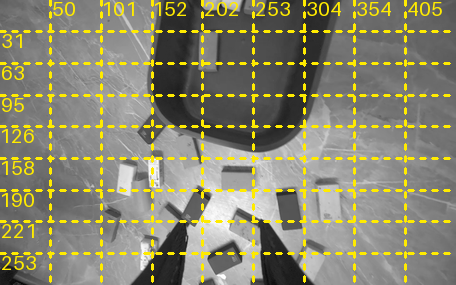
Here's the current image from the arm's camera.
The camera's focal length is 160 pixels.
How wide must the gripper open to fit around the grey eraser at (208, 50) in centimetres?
2.5 centimeters
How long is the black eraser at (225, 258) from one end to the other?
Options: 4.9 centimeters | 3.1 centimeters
4.9 centimeters
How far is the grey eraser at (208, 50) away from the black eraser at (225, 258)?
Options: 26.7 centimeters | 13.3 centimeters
26.7 centimeters
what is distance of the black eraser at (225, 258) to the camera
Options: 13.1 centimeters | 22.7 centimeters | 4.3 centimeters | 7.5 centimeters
22.7 centimeters
